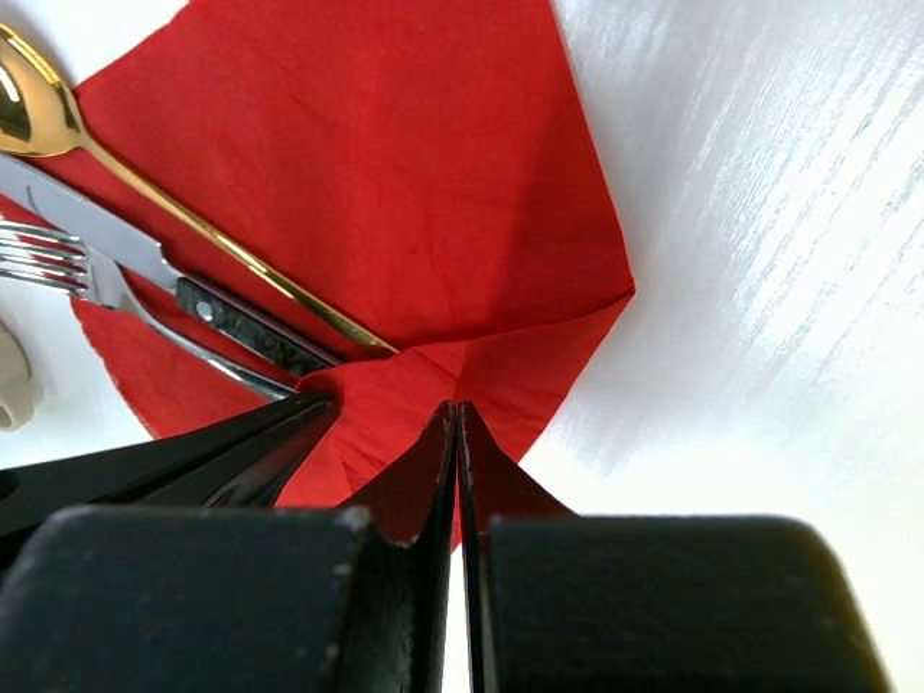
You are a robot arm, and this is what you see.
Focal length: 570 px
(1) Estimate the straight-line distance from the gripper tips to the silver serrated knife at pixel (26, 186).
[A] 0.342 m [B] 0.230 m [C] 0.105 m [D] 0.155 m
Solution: D
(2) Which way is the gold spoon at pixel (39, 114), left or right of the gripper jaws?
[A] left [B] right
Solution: A
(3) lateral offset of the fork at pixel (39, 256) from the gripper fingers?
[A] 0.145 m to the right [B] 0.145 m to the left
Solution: B
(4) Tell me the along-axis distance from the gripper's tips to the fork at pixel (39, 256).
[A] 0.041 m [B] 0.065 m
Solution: B
